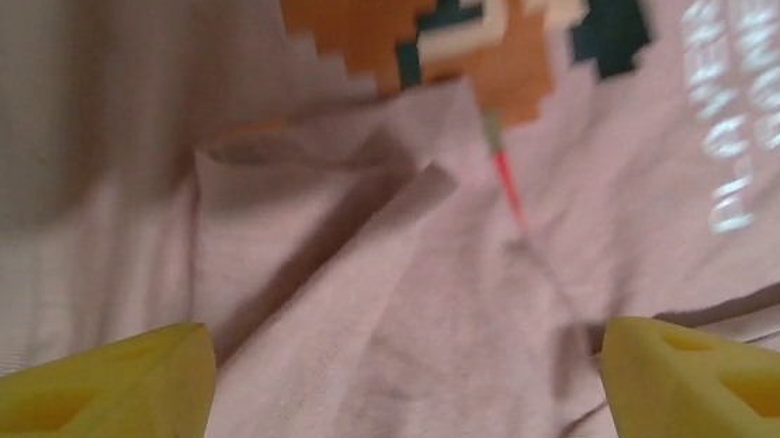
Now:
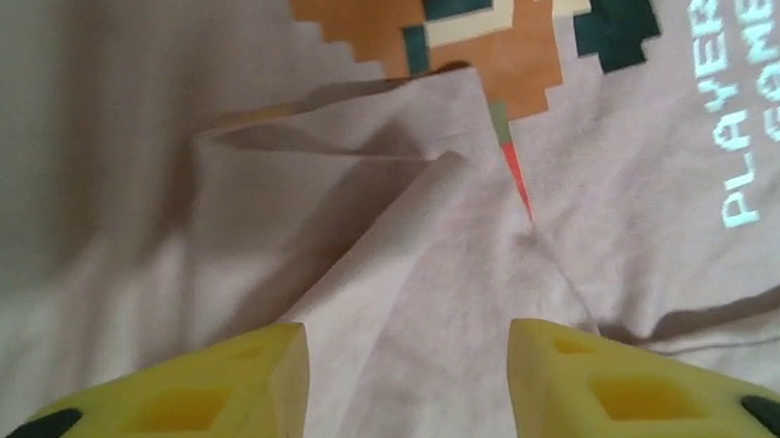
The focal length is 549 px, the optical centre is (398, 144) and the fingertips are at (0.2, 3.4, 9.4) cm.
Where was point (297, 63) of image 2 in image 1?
[292, 77]
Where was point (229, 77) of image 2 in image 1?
[227, 92]
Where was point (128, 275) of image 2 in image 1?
[134, 276]
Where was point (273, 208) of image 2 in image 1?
[267, 218]
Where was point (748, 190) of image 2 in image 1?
[740, 195]
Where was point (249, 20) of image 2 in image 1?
[246, 35]
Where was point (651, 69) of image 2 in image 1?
[644, 77]
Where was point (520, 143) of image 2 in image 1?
[512, 152]
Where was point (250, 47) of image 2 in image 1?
[247, 61]
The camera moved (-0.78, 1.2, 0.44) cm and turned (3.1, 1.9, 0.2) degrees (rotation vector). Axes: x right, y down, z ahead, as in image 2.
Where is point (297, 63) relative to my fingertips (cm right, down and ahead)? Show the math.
Match in image 1: (292, 77)
Lens distortion: small
Without the rotation = (292, 77) rotated by (-3.1, -1.9, -0.2) degrees = (273, 107)
Parallax in y = 107 - 63 = 44 px
Pixels from centre = 107 - 144 = -37 px
Depth = (focal length · move down - pixels from centre · move ahead) / parallax = (549 · 1.2 - (-37) · 0.44) / 44 = (658.8 - (-16.28)) / 44 = 675.08 / 44 = 15.3 cm
Right of the camera = (x - centre x) · depth / focal length = (297 - 398) · 15.3 / 549 = -2.8 cm
Down from the camera = (y - centre y) · depth / focal length = (63 - 144) · 15.3 / 549 = -2.3 cm
From the fingertips = (right, down, depth) - fingertips = (-2.8, -2.3, 15.3) - (0.2, 3.4, 9.4) = (-3.0, -5.7, 5.9) cm
Would the fingertips close on that exact spot? no
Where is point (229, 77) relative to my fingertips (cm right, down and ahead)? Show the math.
Match in image 1: (227, 92)
Lens distortion: small
Without the rotation = (227, 92) rotated by (-3.1, -1.9, -0.2) degrees = (207, 122)
Parallax in y = 122 - 77 = 45 px
Pixels from centre = 122 - 144 = -22 px
Depth = (focal length · move down - pixels from centre · move ahead) / parallax = (549 · 1.2 - (-22) · 0.44) / 45 = (658.8 - (-9.68)) / 45 = 668.48 / 45 = 14.9 cm
Right of the camera = (x - centre x) · depth / focal length = (229 - 398) · 14.9 / 549 = -4.6 cm
Down from the camera = (y - centre y) · depth / focal length = (77 - 144) · 14.9 / 549 = -1.8 cm
From the fingertips = (right, down, depth) - fingertips = (-4.6, -1.8, 14.9) - (0.2, 3.4, 9.4) = (-4.8, -5.2, 5.5) cm
Would the fingertips close on that exact spot? no
